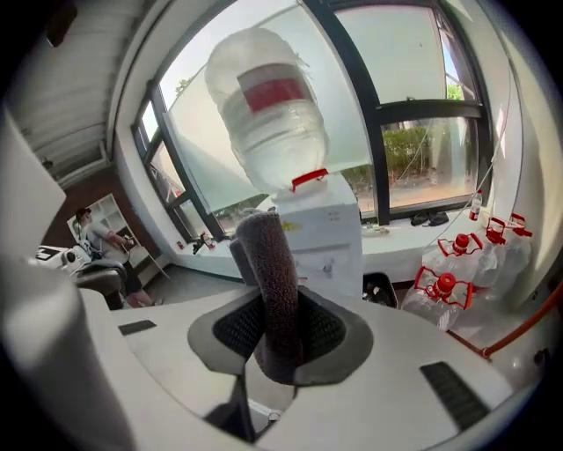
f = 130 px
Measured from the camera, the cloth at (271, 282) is 8 cm away.
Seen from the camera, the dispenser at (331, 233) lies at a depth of 30 cm.
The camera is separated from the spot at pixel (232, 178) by 115 cm.
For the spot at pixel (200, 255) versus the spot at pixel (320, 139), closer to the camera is the spot at pixel (320, 139).
